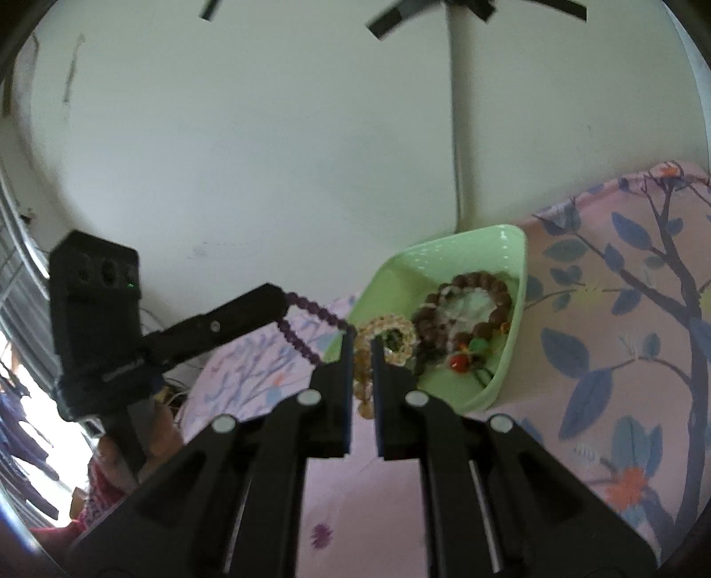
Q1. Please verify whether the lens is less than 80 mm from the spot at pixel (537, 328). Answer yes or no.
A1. No.

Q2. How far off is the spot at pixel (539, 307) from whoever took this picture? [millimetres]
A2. 193 mm.

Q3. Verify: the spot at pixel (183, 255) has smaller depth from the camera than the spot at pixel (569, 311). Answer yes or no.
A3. No.

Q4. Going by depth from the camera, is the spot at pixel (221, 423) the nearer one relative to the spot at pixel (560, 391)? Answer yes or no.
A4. Yes.

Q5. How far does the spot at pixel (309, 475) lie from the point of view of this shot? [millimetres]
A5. 218 mm.

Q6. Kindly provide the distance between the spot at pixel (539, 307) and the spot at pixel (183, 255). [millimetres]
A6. 548 mm.

